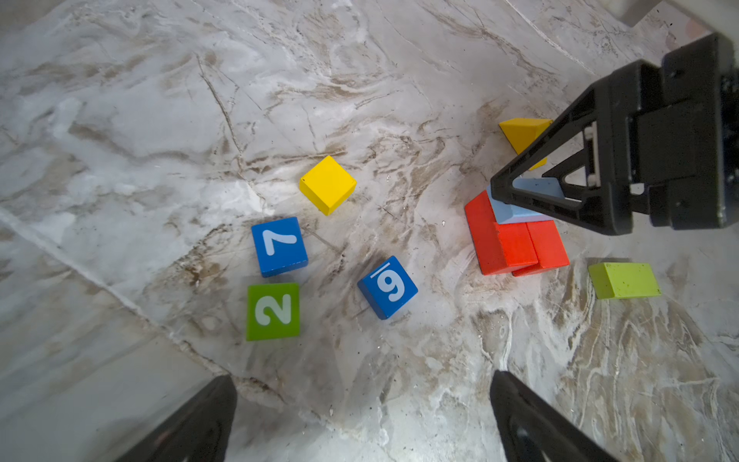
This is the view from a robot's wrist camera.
Printed on a clear overhead transparency and flipped over, which side of the light blue slab at pixel (x=509, y=214) would the yellow cube at pixel (x=327, y=183) show up on, left or right? right
If the image is covered over from the top downward, is the yellow cube at pixel (x=327, y=183) hidden before the green cube at pixel (x=273, y=312)? yes
If a depth cutoff kept only the closer of the yellow block at pixel (x=522, y=130) and the green cube at pixel (x=273, y=312), would the yellow block at pixel (x=522, y=130) be kept? no
Poking the light blue slab at pixel (x=509, y=214) so it drifts away from the green cube at pixel (x=273, y=312): right or left side, as the camera sees it? left
Is the pixel column number of the yellow block at pixel (x=522, y=130) higher than that of the image's centre column? yes
If the robot kept only the right half of the image, would the yellow block at pixel (x=522, y=130) still be visible? yes
